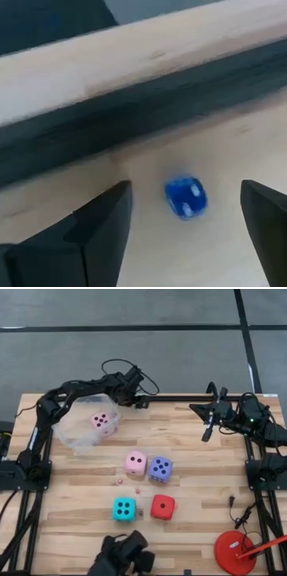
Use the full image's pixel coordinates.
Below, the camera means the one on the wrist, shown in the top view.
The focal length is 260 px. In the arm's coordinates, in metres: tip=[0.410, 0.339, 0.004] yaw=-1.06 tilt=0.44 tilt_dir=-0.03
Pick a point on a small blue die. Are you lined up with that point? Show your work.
Small blue die: pixel (187, 196)
Spot straight below the gripper: (190, 191)
Offset right in the picture ≈ -0.002 m
Offset up in the picture ≈ -0.002 m
Picture right, in the arm's axes = (cos(yaw), sin(yaw)) = (cos(-1.06), sin(-1.06)) = (0.489, -0.872)
Picture up, in the arm's axes = (-sin(yaw), cos(yaw)) = (0.872, 0.489)
Move = offset right * picture right + offset up * picture up = -0.002 * (0.489, -0.872) + (-0.002) * (0.872, 0.489) = (-0.003, 0.001) m
Goal = tip + move = (0.410, 0.339) + (-0.003, 0.001) = (0.407, 0.340) m
Length of the move = sqrt((-0.003)^2 + 0.001^2) = 0.003 m
Lined up (within 0.02 m)? 0.003 < 0.02, so yes
